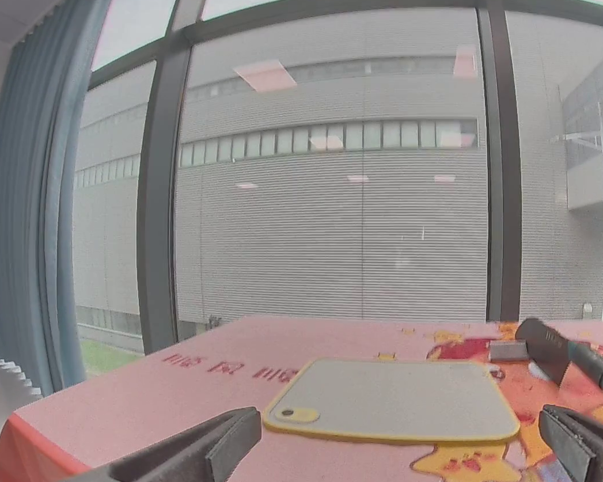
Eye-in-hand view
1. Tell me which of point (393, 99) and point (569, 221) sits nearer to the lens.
point (569, 221)
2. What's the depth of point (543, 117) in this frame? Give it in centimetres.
around 80.5 cm
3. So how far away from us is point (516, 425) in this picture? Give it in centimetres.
around 21.2 cm
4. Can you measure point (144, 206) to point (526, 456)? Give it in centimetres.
around 148.0 cm
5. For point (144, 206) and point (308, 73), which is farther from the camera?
point (144, 206)
